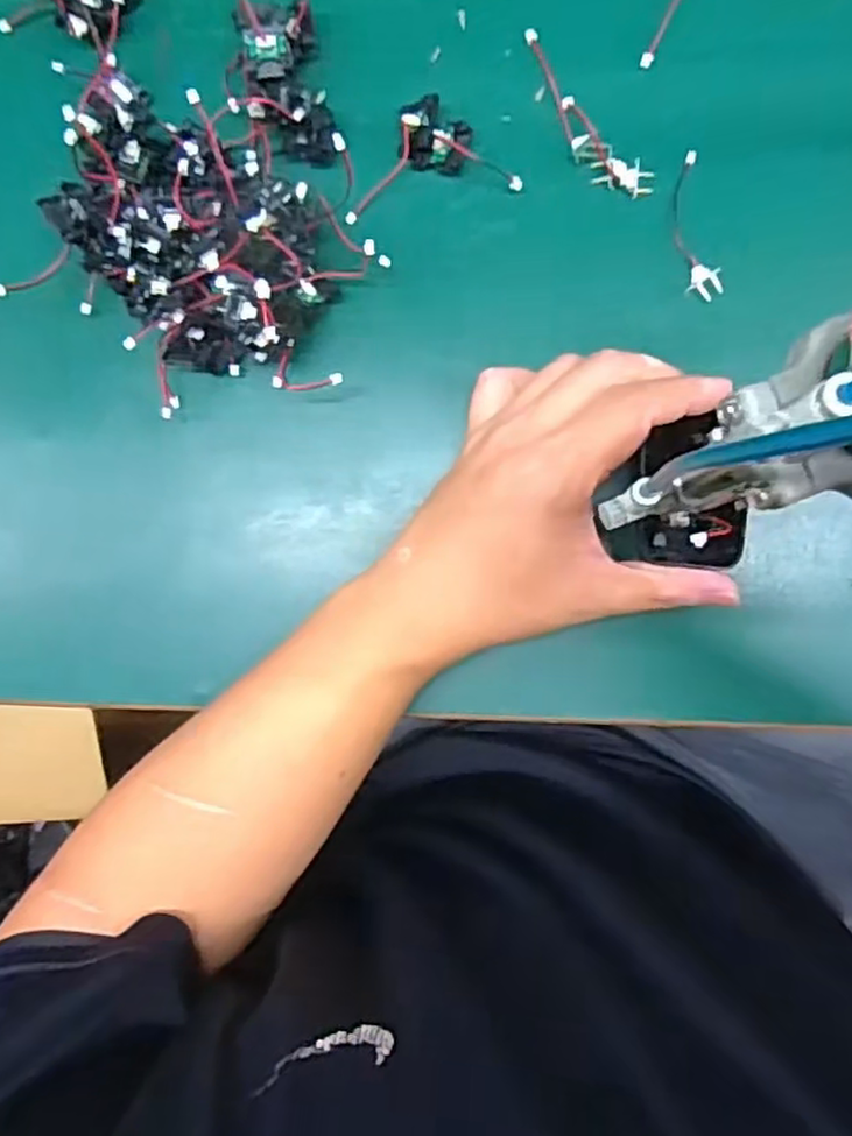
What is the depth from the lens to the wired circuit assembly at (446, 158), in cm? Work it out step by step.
Edge pixels: (345, 217), (525, 183)
Real size parallel to the image plane: about 8.3 cm
Size in the image = sqrt((525 - 345)^2 + (217 - 183)^2) = 183 px
Focal length: about 810 px
Depth = focal length * real size / size in the image = 810 * 8.3 / 183 = 36.7 cm
